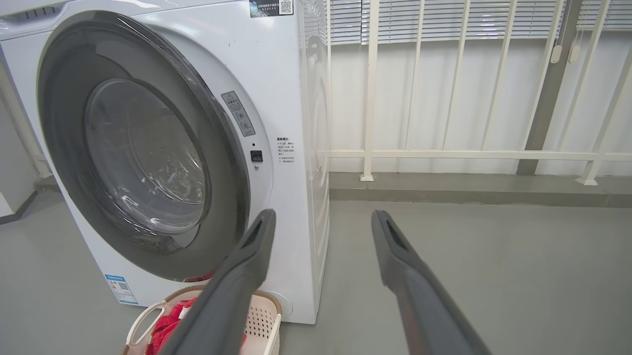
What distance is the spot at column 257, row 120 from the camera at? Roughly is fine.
0.44 m or so.
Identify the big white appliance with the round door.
It is a front-loading washing machine.
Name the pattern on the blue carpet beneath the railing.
No blue carpet; the floor is plain grey.
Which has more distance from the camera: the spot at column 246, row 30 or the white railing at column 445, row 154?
the white railing at column 445, row 154
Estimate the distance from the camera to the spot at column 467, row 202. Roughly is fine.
I'd estimate 1.25 m.
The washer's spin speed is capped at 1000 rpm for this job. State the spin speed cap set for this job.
The spin speed is capped at 1000 rpm.
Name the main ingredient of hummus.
Chickpeas.
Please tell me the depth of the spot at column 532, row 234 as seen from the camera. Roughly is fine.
Roughly 0.97 m from the viewpoint.
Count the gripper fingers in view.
Two fingers.
